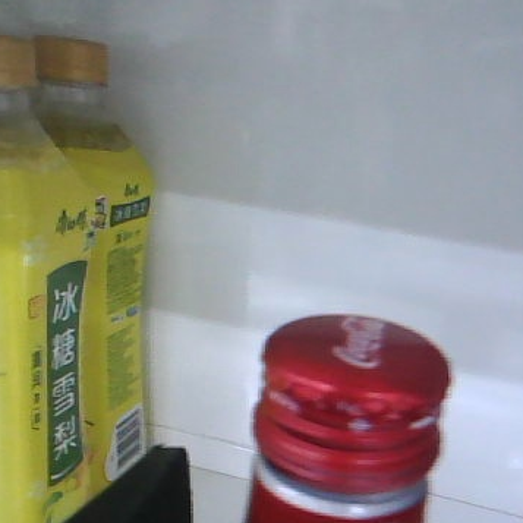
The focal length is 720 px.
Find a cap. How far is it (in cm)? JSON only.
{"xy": [355, 390], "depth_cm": 9.3}
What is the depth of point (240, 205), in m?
0.35
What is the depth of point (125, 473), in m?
0.10
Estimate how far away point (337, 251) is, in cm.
34.8
